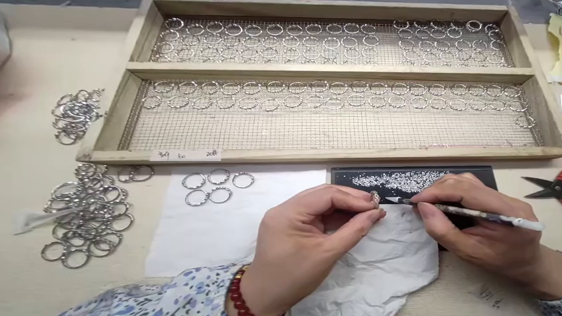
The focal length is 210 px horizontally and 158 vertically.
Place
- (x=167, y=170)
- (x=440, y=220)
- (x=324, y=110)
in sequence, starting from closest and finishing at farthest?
(x=440, y=220) < (x=324, y=110) < (x=167, y=170)

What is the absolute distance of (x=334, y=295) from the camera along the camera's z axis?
0.571ft

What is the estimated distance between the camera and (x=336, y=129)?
8.78 inches

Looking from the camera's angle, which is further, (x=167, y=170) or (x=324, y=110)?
(x=167, y=170)

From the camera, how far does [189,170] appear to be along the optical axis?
0.259m

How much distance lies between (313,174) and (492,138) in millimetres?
211

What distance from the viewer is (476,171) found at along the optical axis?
169mm

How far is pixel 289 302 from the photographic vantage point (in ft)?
0.446

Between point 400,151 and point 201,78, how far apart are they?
253mm

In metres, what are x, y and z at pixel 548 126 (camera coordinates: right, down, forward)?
(0.286, -0.048, 0.146)

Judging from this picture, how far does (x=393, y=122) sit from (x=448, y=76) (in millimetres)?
99

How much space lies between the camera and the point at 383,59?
236mm

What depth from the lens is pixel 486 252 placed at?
10.5 cm

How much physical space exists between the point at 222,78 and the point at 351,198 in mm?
238

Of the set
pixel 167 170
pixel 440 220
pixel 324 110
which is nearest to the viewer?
pixel 440 220

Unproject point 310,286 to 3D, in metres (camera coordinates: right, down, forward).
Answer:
(0.020, 0.112, 0.137)

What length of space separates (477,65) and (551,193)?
223 mm

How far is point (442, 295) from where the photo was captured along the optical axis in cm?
15.1

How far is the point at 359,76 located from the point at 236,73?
0.452ft

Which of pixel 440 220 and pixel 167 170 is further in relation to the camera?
pixel 167 170

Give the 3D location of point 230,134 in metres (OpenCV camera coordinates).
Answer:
(-0.048, -0.033, 0.254)

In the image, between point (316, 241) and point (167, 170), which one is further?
point (167, 170)

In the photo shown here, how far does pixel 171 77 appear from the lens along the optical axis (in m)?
0.301
